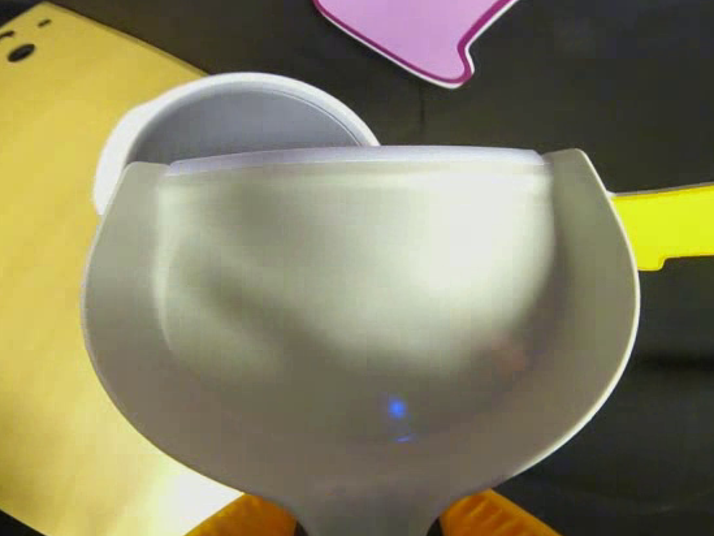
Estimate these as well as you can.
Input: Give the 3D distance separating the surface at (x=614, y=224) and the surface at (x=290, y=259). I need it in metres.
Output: 0.134 m
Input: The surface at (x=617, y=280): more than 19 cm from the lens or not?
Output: no
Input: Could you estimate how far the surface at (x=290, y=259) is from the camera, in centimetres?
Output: 17.2 cm
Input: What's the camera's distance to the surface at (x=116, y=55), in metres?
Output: 0.445 m
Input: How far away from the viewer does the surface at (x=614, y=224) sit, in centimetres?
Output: 14.1 cm
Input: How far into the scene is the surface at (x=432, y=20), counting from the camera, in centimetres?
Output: 24.1 cm
